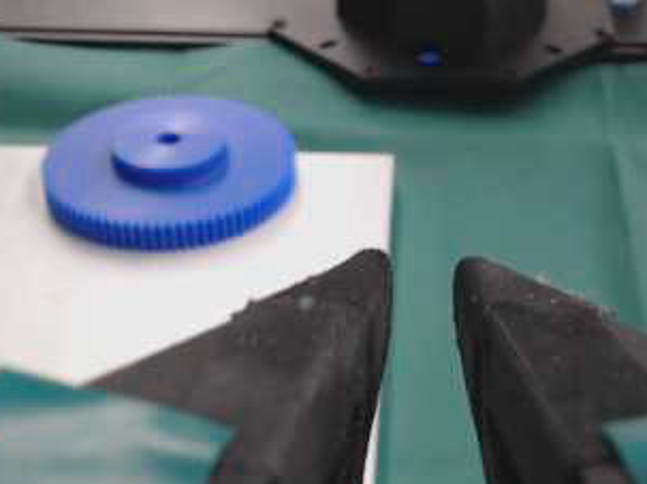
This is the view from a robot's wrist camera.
depth to pixel (163, 254) (cm) ... 62.5
depth to pixel (242, 359) (cm) ... 10.5
depth to pixel (139, 103) (cm) ... 70.8
depth to pixel (191, 124) (cm) ... 67.6
depth to pixel (16, 71) (cm) ... 76.5
depth to pixel (13, 3) (cm) ... 87.2
depth at pixel (562, 254) (cm) ... 62.3
true distance pixel (242, 359) to pixel (562, 254) (cm) ... 53.1
